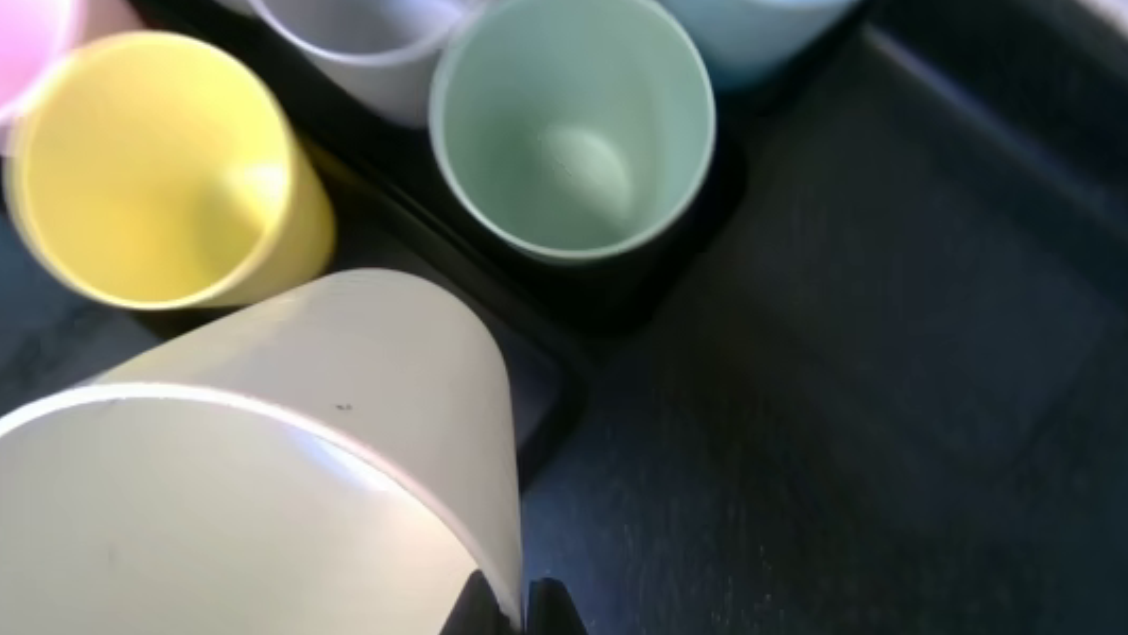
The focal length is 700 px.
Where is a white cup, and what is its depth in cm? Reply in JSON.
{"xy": [211, 529], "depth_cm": 12.0}
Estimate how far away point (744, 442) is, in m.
0.27
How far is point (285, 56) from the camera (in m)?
0.27
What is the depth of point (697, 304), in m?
0.27
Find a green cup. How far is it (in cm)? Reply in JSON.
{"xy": [570, 90], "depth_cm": 23.5}
